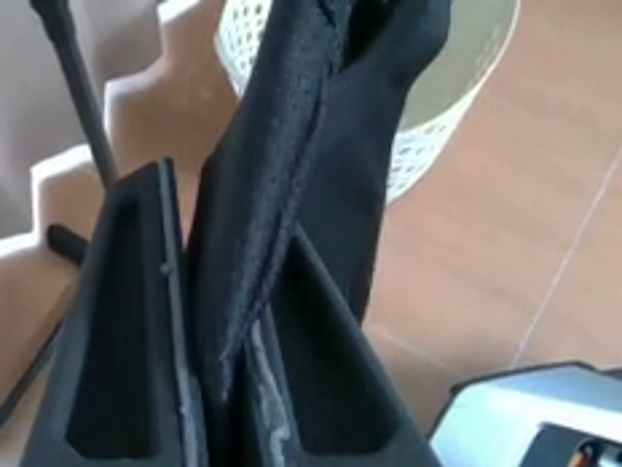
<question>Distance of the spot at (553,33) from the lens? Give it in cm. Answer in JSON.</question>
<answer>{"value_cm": 166}</answer>
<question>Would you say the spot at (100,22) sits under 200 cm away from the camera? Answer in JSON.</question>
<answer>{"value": true}</answer>
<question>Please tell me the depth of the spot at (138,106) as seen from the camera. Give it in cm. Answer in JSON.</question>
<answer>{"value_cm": 157}</answer>
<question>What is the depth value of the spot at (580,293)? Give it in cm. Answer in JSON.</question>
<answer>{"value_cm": 145}</answer>
